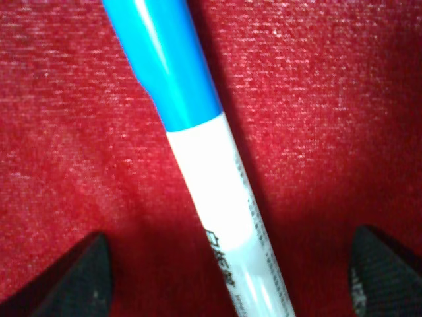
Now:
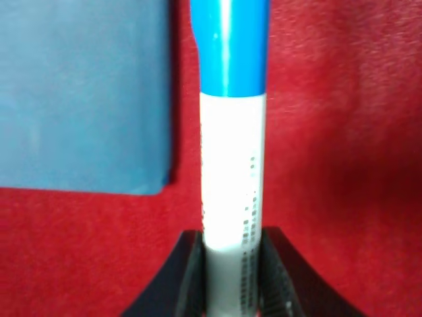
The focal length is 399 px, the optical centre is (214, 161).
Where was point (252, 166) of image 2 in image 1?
moved
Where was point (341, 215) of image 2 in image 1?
out of view
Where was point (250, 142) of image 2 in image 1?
moved
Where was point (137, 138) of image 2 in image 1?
out of view
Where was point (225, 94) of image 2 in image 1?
moved
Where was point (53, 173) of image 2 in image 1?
out of view
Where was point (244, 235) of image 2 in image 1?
moved
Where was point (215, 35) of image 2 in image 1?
moved
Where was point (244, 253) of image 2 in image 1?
moved
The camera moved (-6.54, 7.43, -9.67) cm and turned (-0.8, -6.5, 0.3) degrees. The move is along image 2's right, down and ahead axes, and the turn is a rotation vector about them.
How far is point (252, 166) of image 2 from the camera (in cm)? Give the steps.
Same point in image 1: it moved, so can't triangulate
Estimated depth ≈ 9.0 cm
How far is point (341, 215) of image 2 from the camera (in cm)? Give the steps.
Same point in image 1: out of view, so can't triangulate
Estimated depth ≈ 24.1 cm
